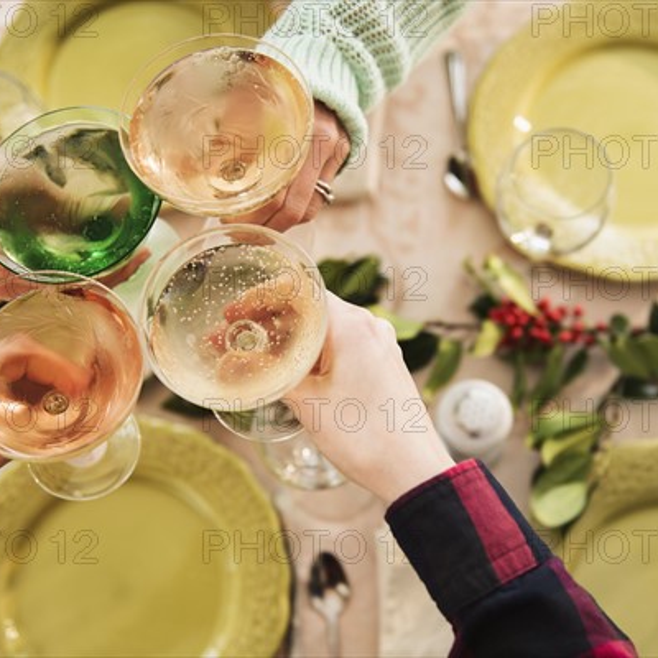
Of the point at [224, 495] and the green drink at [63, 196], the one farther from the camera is the point at [224, 495].
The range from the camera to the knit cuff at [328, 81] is 0.697 m.
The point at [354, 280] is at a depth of 0.778 m.
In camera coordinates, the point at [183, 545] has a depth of 0.761 m.
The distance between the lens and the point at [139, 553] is 0.760 m.
